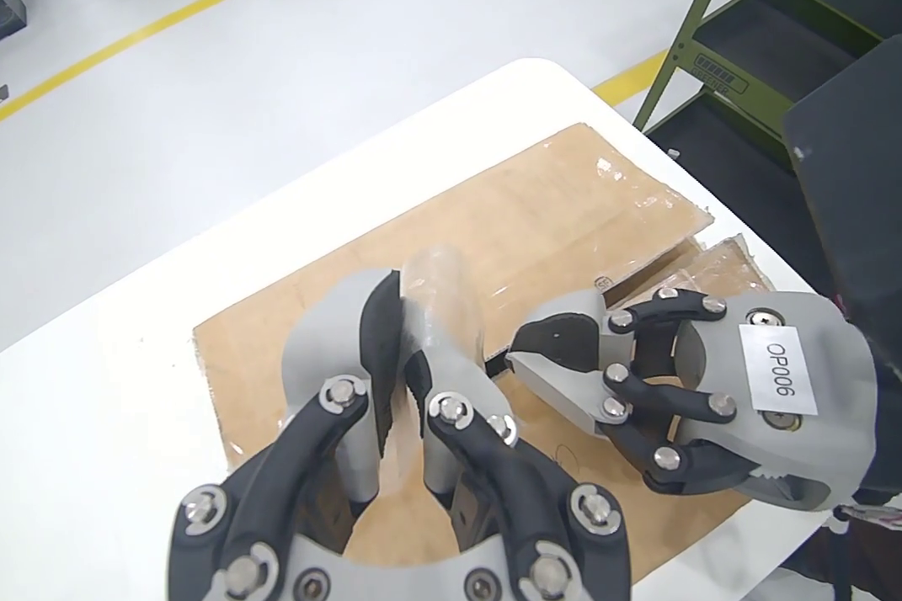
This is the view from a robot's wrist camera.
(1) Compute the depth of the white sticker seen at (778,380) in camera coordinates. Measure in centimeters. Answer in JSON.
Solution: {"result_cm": 13.1}
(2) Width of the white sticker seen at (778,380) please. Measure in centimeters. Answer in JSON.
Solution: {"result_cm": 2.0}
